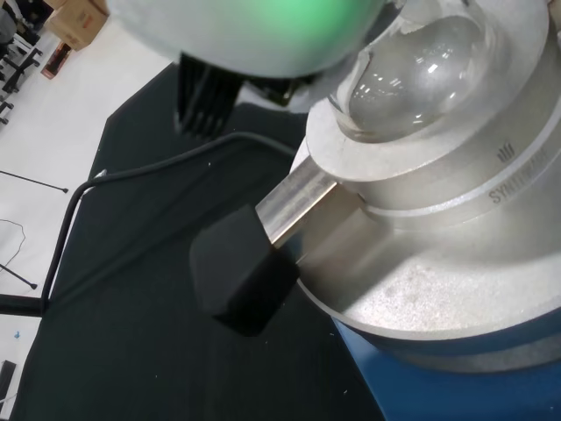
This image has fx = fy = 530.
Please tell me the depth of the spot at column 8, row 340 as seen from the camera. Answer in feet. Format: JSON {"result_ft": 7.7}
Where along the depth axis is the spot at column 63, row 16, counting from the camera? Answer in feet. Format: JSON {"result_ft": 14.4}
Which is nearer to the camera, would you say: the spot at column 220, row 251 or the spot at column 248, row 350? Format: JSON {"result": "spot at column 220, row 251"}
